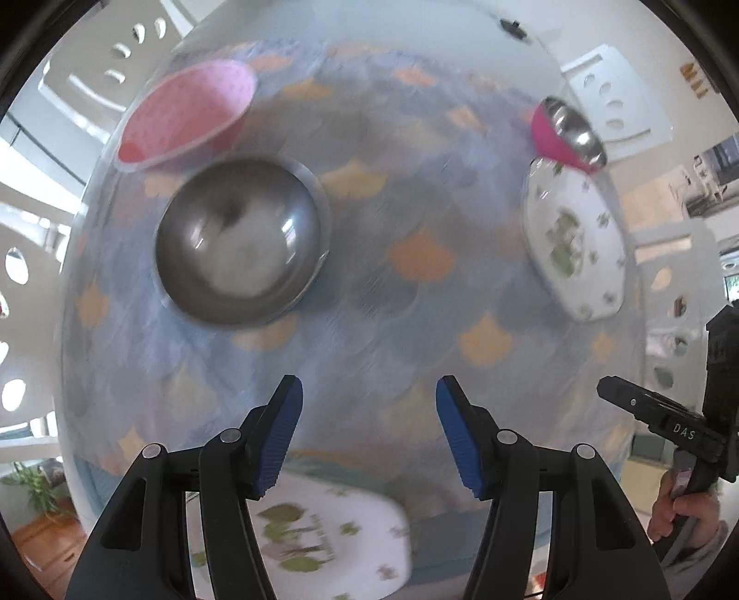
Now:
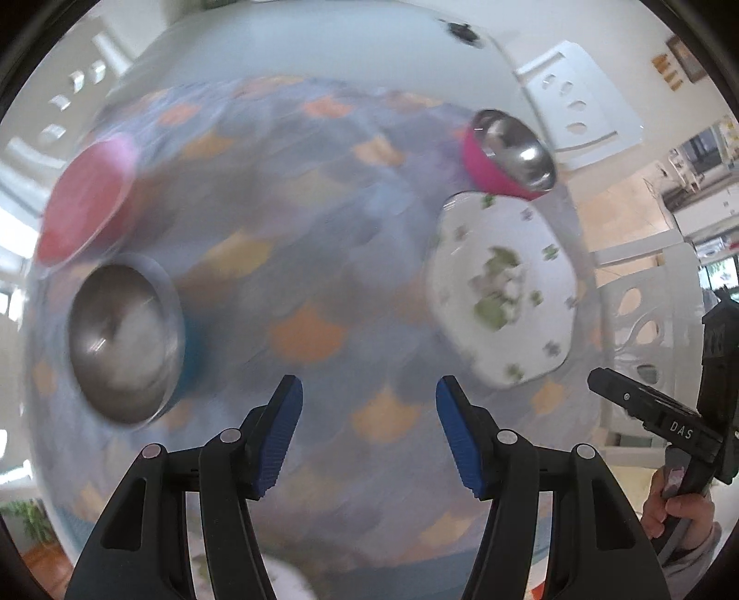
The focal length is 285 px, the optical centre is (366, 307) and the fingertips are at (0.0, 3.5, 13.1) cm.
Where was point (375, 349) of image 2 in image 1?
[478, 276]
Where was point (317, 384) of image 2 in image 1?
[431, 303]
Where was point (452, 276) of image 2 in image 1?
[535, 225]
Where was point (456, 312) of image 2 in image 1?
[541, 255]
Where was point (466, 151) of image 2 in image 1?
[534, 129]
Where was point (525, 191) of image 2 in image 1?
[585, 165]
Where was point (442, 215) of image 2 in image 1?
[529, 173]
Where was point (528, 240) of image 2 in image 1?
[586, 208]
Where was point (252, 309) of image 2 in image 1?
[371, 230]
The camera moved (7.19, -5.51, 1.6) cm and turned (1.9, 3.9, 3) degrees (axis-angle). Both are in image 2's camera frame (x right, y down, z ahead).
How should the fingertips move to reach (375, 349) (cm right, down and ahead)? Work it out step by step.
Same point in image 1: (478, 276)
Lens distortion: too large to triangulate
Depth by eye ≈ 21.7 cm
Right of the camera = (x − centre x) × depth ÷ focal length = (375 − 366) × 21.7 ÷ 285 = 0.7 cm
Down from the camera = (y − centre y) × depth ÷ focal length = (349 − 307) × 21.7 ÷ 285 = 3.2 cm
From the fingertips = (right, down, depth) − fingertips = (0.7, 3.2, 21.7) − (0.0, 3.5, 13.1) = (0.7, -0.3, 8.6) cm
If I closed now, would that point be between the fingertips? no
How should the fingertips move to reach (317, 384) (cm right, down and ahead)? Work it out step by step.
Same point in image 1: (431, 303)
Lens distortion: small
Without the rotation = (431, 303) rotated by (-1.9, -3.9, -3) degrees = (411, 310)
Disparity in x = 411 − 317 = 94 px
Pixels from centre = 411 − 366 = 45 px
Depth = (focal length × move right − pixels from centre × move ahead) ÷ disparity = (285 × 7.19 − 45 × 1.6) ÷ 94 = (2049.15 − 72) ÷ 94 = 1977.15 ÷ 94 = 21.0 cm
Right of the camera ≈ -3.8 cm
Down from the camera ≈ 5.9 cm
From the fingertips = (right, down, depth) − fingertips = (-3.8, 5.9, 21.0) − (0.0, 3.5, 13.1) = (-3.8, 2.4, 7.9) cm
If I closed now, would that point be between the fingertips? no
